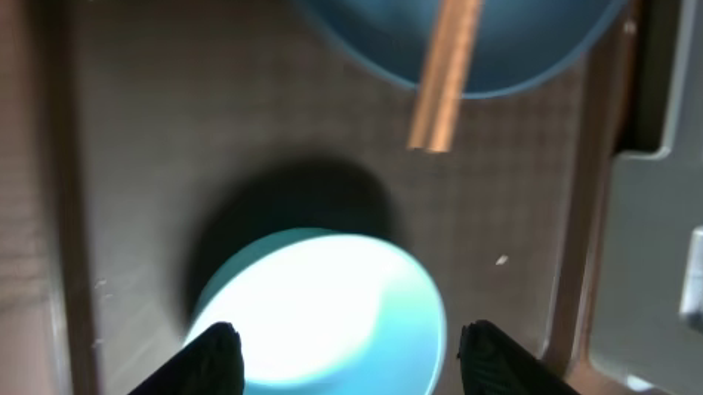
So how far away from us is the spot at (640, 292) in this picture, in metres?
0.315 metres.
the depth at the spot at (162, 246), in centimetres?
21.2 centimetres.
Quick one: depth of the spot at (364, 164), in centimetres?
24.3 centimetres.
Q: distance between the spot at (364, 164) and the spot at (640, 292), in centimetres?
20.9 centimetres.
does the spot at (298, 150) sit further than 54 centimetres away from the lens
No.
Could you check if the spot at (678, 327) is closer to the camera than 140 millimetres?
No.
